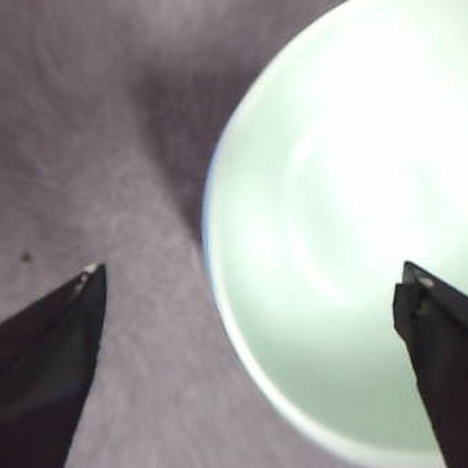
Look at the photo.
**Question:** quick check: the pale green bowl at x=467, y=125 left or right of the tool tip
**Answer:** right

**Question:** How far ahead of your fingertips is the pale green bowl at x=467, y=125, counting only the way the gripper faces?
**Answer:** about 12.7 cm

